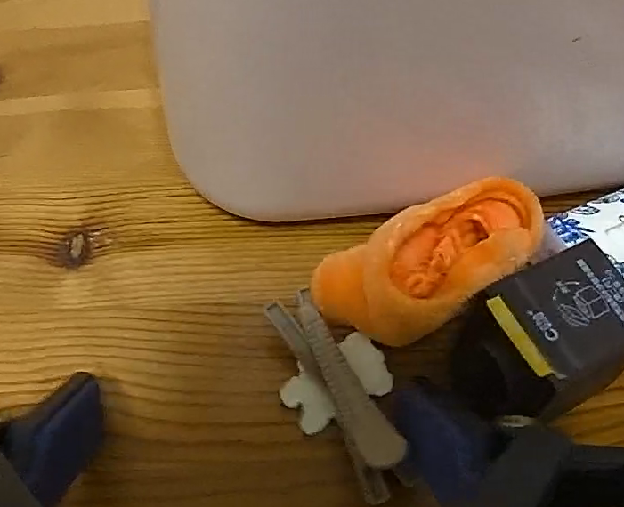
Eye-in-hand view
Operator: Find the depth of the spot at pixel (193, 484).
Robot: 14.9 cm
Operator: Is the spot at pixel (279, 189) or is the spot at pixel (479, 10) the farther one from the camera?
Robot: the spot at pixel (279, 189)
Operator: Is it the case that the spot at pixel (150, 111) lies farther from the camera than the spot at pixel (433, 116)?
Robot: yes
